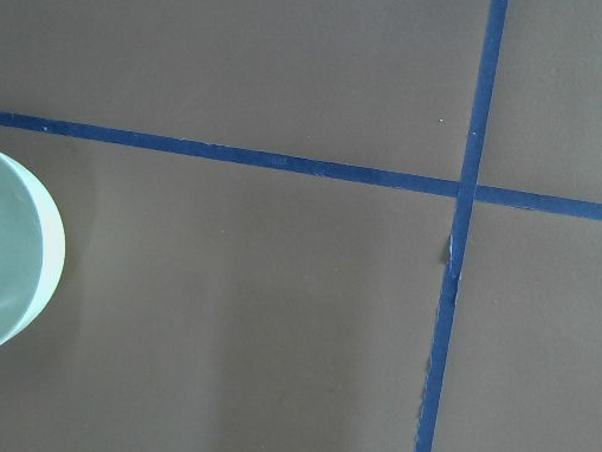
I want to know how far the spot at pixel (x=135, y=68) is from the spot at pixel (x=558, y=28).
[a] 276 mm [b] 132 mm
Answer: [a]
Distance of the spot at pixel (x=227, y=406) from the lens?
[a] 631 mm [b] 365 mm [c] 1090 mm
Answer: [b]
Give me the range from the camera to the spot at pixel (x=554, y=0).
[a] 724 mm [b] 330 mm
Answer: [b]
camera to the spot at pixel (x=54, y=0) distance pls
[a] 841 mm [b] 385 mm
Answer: [b]
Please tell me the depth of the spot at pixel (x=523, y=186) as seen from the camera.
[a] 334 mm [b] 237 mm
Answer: [a]
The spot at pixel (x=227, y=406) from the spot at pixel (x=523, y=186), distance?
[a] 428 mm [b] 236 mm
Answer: [b]
